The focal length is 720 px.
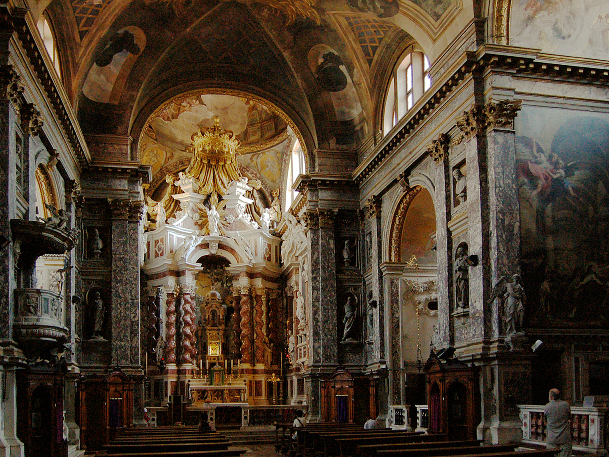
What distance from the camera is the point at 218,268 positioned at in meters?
35.1

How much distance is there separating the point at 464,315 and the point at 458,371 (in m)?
1.37

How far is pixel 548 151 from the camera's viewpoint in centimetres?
1615

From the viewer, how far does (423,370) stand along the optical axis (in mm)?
17257

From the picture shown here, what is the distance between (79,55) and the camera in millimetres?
20932

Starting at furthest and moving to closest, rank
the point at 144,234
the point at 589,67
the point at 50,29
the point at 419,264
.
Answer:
the point at 144,234 > the point at 419,264 > the point at 50,29 > the point at 589,67

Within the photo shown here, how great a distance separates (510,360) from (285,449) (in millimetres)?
6042

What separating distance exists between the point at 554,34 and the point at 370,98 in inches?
319

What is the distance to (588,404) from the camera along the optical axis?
12323mm

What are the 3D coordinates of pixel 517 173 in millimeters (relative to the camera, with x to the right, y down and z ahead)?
(4631, -1203, 15758)

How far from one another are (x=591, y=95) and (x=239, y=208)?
67.5ft

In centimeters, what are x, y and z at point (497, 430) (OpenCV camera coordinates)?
(386, 403, 1442)

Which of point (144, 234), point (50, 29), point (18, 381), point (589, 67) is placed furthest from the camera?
point (144, 234)

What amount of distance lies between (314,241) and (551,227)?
10414 millimetres

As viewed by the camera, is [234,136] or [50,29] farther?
[234,136]

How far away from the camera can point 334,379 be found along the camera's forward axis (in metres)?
23.3

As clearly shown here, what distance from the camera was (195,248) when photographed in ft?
108

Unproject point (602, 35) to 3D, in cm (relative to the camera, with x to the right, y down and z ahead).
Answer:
(701, -453, 1702)

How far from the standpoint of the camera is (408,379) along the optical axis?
71.3 ft

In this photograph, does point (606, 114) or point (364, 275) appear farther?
point (364, 275)

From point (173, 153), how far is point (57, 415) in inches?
850

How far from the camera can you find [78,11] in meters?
19.8

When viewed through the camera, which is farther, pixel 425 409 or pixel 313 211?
pixel 313 211
